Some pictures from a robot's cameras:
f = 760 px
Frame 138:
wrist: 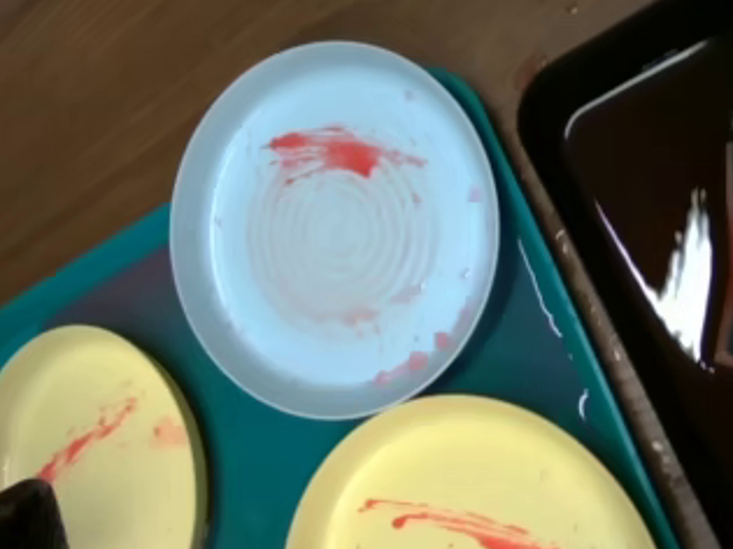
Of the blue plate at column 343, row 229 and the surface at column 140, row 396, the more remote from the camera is the surface at column 140, row 396.
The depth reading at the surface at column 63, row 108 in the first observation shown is 51.8 cm.
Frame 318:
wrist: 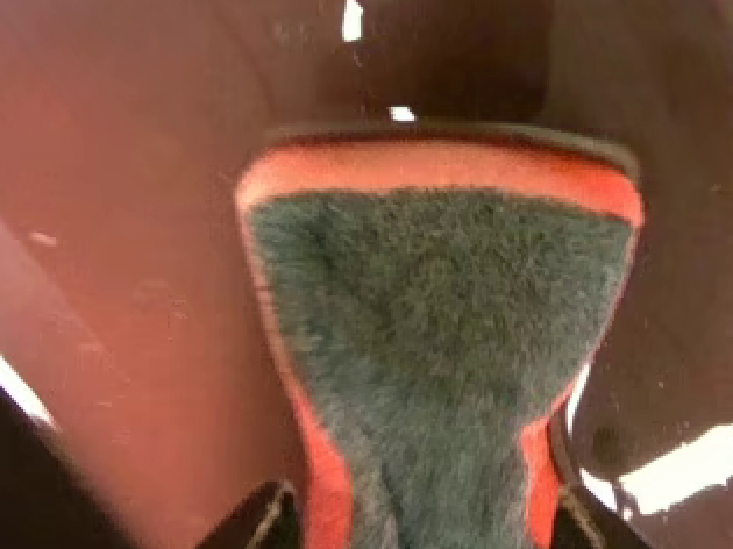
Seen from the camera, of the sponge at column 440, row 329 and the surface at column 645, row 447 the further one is the surface at column 645, row 447.
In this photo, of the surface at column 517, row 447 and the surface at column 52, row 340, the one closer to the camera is the surface at column 517, row 447.
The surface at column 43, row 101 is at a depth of 11.8 cm.
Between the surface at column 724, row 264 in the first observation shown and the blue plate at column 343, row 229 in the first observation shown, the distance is 18.4 cm.
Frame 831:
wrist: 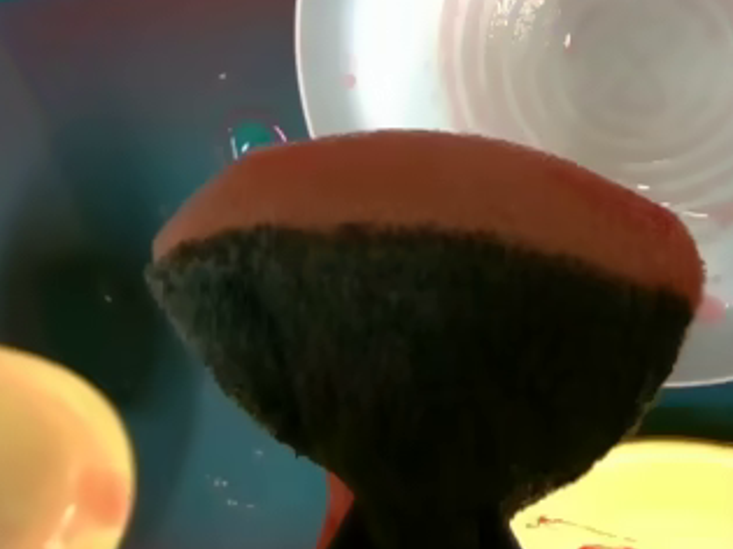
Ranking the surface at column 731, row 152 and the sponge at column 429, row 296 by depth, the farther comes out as the surface at column 731, row 152.
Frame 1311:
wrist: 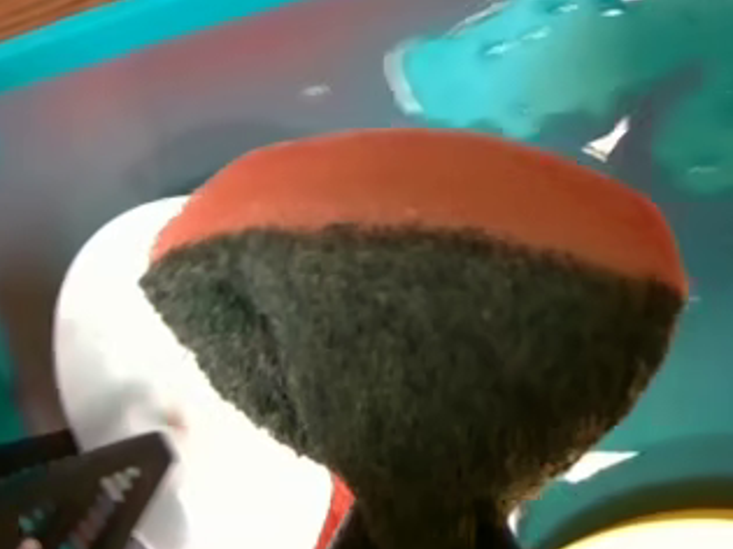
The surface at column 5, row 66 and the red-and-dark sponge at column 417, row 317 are 25.6 cm apart.
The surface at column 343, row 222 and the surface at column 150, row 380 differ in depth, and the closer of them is the surface at column 343, row 222.
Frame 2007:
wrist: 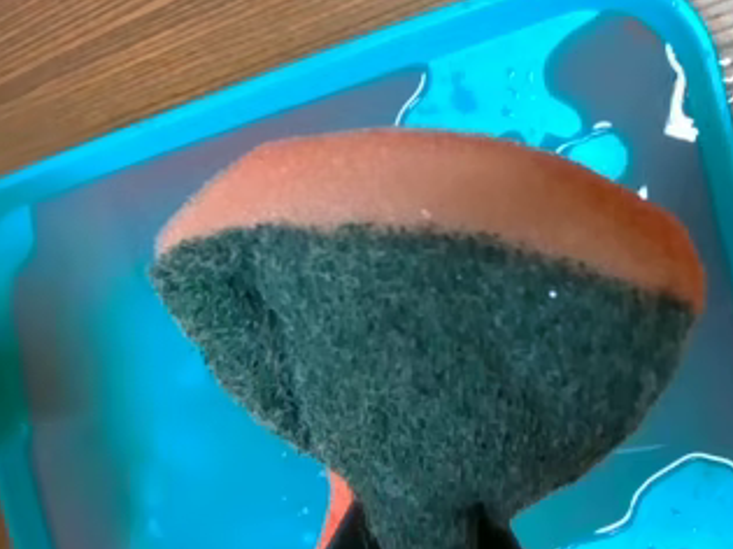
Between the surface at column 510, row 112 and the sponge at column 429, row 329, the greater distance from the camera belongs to the surface at column 510, row 112.
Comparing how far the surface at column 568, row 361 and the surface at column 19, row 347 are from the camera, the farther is the surface at column 19, row 347.
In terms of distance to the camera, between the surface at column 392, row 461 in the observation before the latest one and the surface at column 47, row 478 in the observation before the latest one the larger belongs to the surface at column 47, row 478 in the observation before the latest one.
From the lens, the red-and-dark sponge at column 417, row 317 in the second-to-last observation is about 7.9 cm away.
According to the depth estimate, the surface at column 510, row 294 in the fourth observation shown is 7.9 cm from the camera.
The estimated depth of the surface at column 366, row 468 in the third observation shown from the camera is 7.4 cm.
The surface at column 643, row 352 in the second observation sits 12.1 cm from the camera.
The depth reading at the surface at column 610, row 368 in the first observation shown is 32.9 cm.
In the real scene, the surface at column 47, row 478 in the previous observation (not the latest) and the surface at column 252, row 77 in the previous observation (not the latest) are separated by 15.3 cm, point to point.
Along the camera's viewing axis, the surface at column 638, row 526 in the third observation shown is 25.6 cm out.
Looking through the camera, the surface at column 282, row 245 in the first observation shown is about 40.8 cm away.
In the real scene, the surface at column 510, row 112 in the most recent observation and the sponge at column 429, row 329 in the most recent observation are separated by 23.3 cm, point to point.
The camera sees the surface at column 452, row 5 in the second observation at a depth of 10.7 cm.
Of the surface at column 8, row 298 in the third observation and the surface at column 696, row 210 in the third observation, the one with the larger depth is the surface at column 8, row 298 in the third observation.
